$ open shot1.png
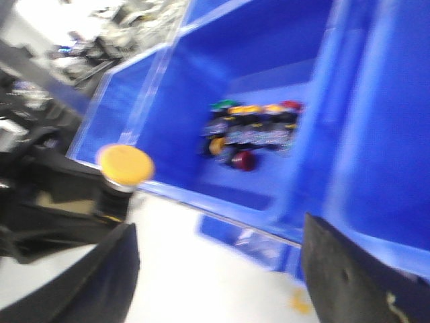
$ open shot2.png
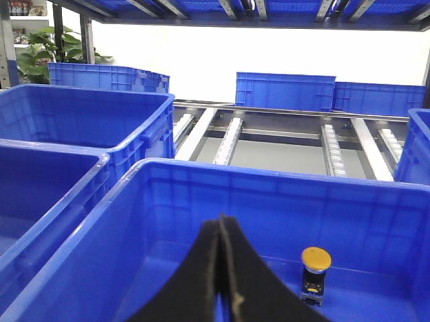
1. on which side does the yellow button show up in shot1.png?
left
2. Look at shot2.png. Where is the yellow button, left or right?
right
